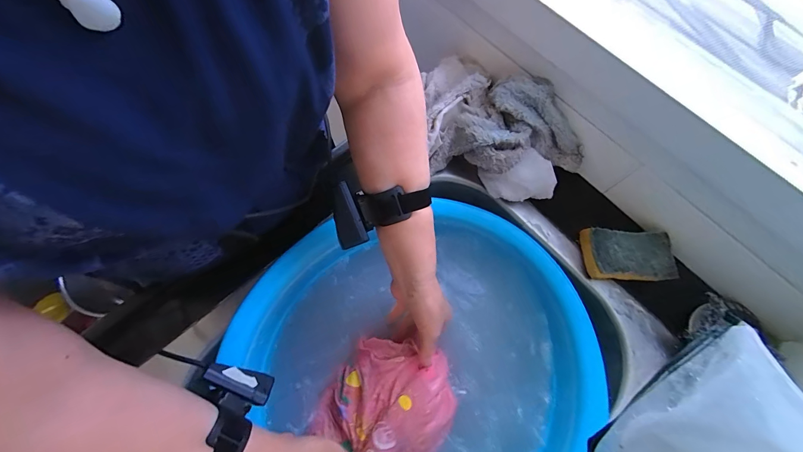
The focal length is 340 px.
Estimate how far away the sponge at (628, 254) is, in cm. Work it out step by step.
Edge pixels: (581, 253), (673, 256)
Real span ≈ 12.2 cm
Span in the image = √((673 - 581)² + (256 - 253)²) = 92 px
Depth = focal length · real span / span in the image = 340 · 12.2 / 92 = 45.1 cm
